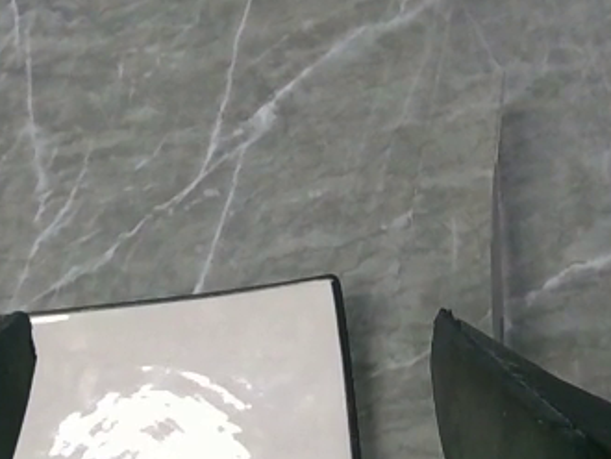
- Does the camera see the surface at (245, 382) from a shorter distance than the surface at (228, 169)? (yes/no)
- Yes
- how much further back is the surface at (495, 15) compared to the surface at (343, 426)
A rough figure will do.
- ~10 centimeters
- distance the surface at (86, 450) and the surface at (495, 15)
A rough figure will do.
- ~32 centimeters
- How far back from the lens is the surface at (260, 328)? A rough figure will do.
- ~34 centimeters
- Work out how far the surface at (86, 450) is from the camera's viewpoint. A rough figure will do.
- ~34 centimeters
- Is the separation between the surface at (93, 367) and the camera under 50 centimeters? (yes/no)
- Yes
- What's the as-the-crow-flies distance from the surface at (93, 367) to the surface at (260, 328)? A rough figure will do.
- ~9 centimeters
